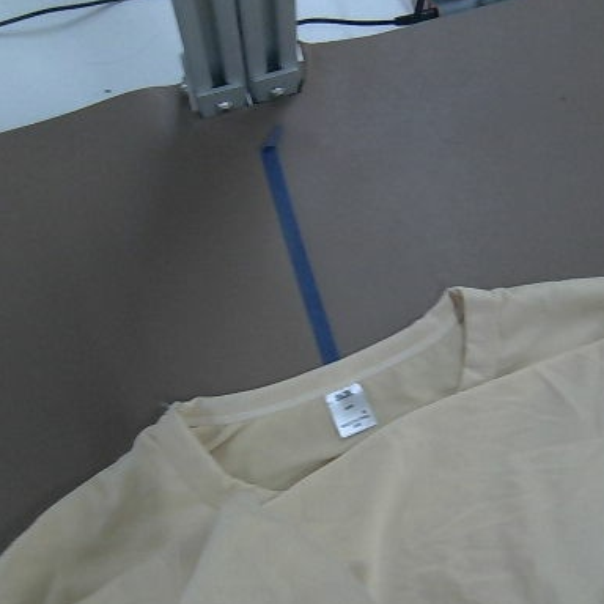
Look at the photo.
Query: What's the minimum gripper opening that fits around the small white neck label located at (353, 416)?
Result: Approx. 0.8 inches.
